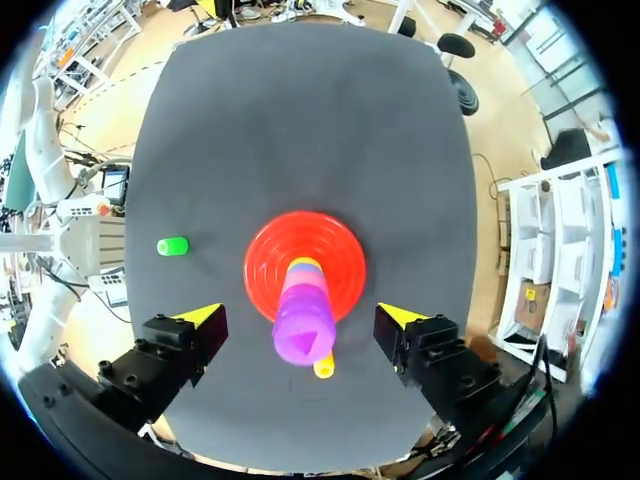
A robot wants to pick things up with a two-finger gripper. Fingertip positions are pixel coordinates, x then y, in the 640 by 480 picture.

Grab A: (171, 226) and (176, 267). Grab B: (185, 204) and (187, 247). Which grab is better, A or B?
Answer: A

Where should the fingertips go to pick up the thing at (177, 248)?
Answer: [[174, 231], [176, 261]]

